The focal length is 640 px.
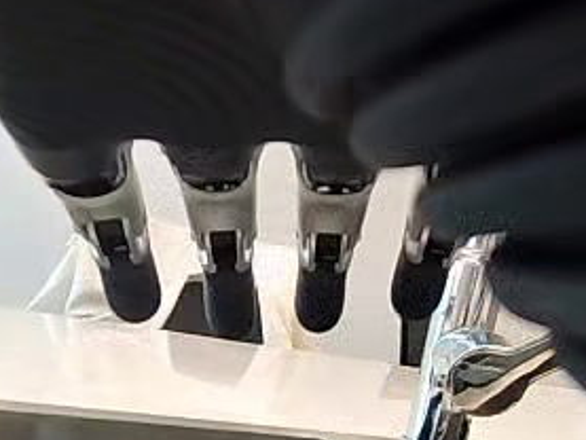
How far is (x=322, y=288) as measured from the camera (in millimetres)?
179

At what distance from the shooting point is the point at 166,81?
8.3 centimetres

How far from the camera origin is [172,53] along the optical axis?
79 mm

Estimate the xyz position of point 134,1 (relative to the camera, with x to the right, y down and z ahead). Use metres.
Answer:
(-0.017, -0.023, 0.075)

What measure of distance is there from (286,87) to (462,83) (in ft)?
0.078

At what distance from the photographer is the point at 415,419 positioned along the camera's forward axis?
44.6 cm

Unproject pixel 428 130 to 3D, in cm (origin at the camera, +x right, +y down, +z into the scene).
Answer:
(1.4, -0.9, 6.9)

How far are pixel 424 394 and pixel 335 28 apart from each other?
1.400 feet

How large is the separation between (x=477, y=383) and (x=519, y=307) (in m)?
0.396

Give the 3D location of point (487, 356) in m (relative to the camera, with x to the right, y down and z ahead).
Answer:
(0.138, 0.097, 0.447)

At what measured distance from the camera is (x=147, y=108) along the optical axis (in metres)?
0.087

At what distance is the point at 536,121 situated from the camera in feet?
0.208

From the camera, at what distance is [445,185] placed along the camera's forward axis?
0.242ft

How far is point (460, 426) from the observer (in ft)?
1.456

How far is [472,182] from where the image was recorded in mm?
70
